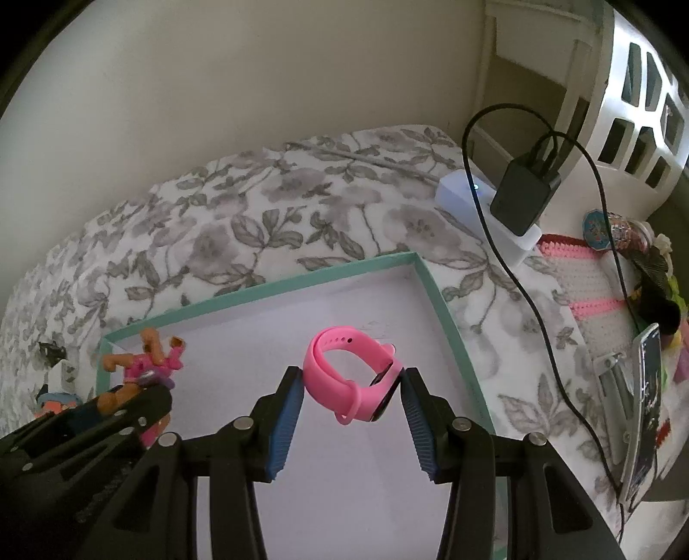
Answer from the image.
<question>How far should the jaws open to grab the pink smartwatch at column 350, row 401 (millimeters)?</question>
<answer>40</answer>
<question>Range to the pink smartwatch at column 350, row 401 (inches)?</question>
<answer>4</answer>
